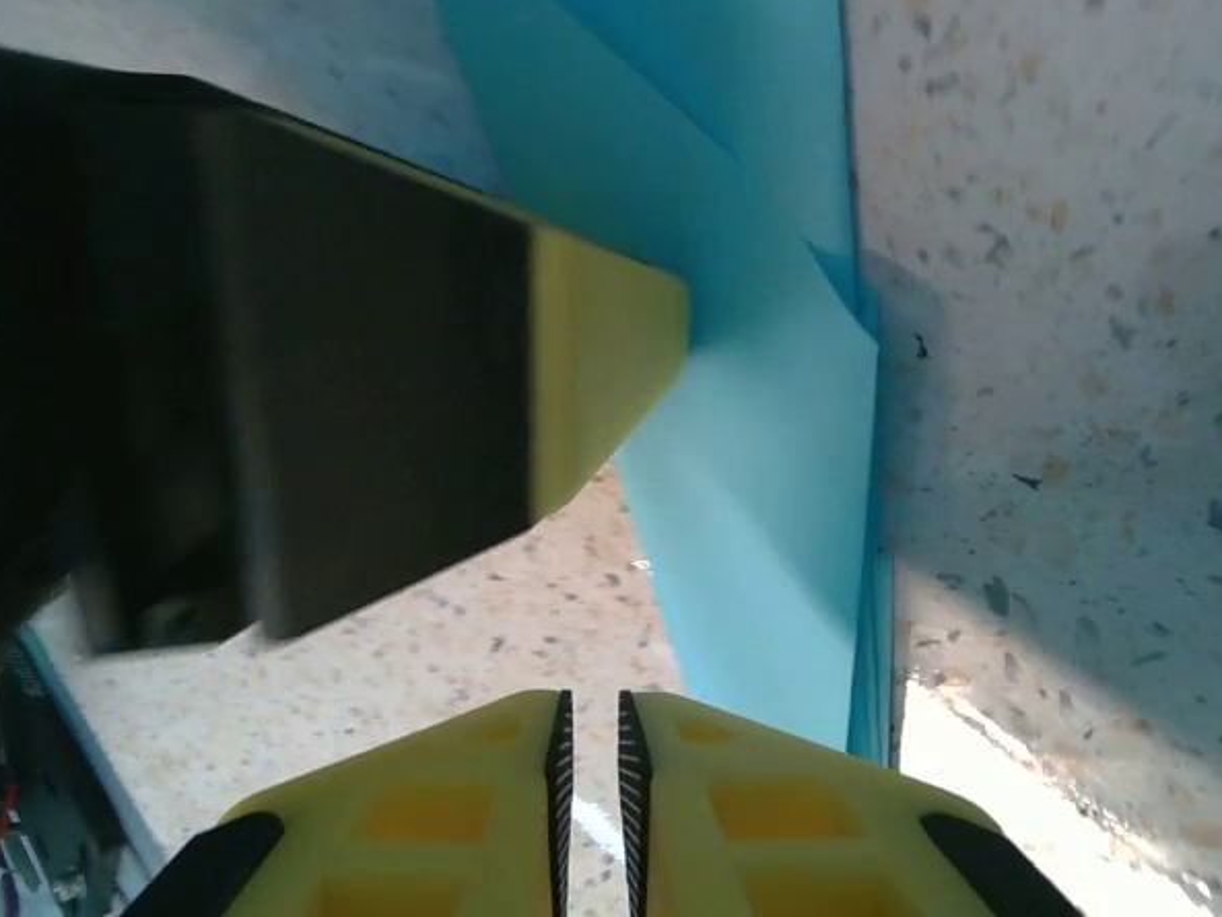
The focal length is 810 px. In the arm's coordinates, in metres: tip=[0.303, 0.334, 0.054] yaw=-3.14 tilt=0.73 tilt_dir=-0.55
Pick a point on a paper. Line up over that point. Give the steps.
Paper: pixel (660, 93)
Going straight down, the gripper lands at: (764, 626)
Gap right in the picture: about -0.018 m
Gap up in the picture: about 0.085 m
Picture right, in the arm's axes = (cos(yaw), sin(yaw)) = (cos(-3.14), sin(-3.14)) = (-1.000, -0.002)
Picture up, in the arm's axes = (-sin(yaw), cos(yaw)) = (0.002, -1.000)
Move = gap right * picture right + gap up * picture up = -0.018 * (-1.000, -0.002) + 0.085 * (0.002, -1.000) = (0.018, -0.085) m
New position = tip + move = (0.303, 0.334) + (0.018, -0.085) = (0.321, 0.249) m
Length of the move = sqrt(0.018^2 + (-0.085)^2) = 0.087 m
Lined up before the move (within 0.02 m)? 0.087 >= 0.02, so no
